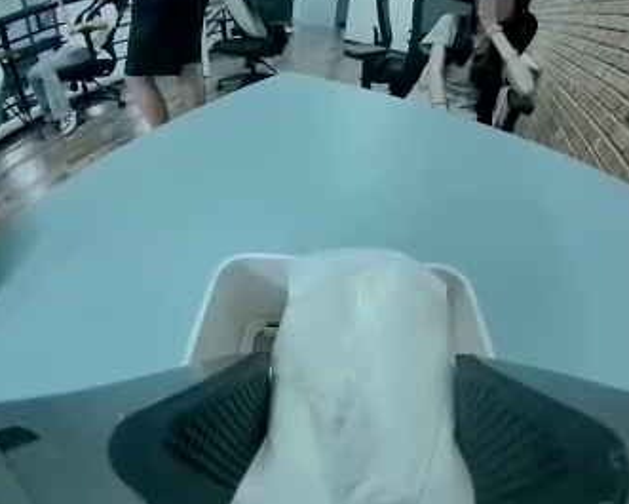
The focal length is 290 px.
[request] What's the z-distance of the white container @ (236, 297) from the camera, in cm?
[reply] 15.3 cm
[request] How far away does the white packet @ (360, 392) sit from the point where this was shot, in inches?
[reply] 3.2 in
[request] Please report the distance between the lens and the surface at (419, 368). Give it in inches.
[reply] 3.3 in
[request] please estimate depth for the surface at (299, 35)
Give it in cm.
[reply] 385.4 cm
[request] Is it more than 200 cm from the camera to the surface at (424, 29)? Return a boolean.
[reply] false
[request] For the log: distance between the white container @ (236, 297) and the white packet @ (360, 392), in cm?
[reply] 9.1 cm
